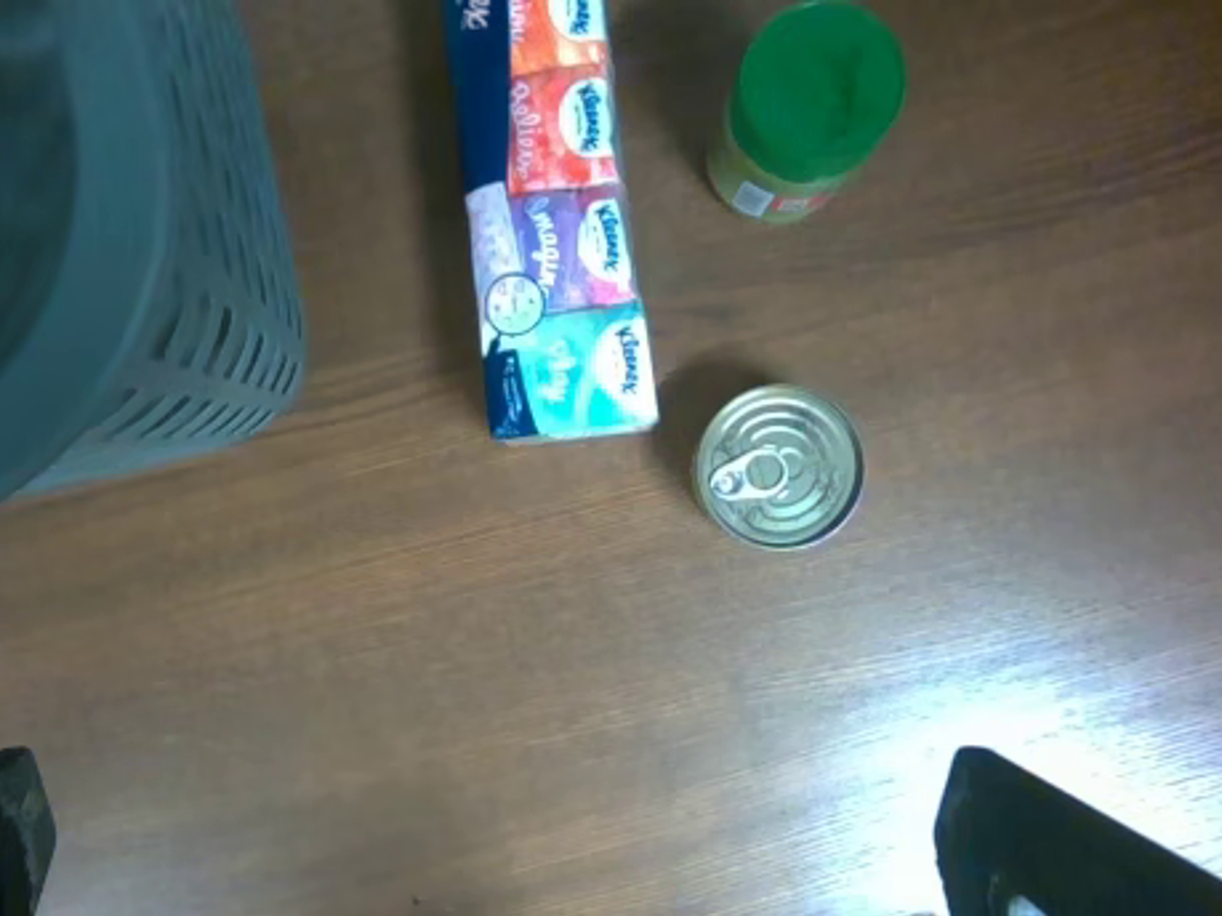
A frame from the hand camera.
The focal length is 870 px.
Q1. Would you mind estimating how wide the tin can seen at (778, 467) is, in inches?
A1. 2.9 inches

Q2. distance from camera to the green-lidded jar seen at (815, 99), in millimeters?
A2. 347 millimeters

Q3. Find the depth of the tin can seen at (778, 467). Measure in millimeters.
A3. 396 millimeters

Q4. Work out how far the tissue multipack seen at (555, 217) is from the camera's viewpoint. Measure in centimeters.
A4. 37.9 centimeters

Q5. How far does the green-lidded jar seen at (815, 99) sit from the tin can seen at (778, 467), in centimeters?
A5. 15.6 centimeters

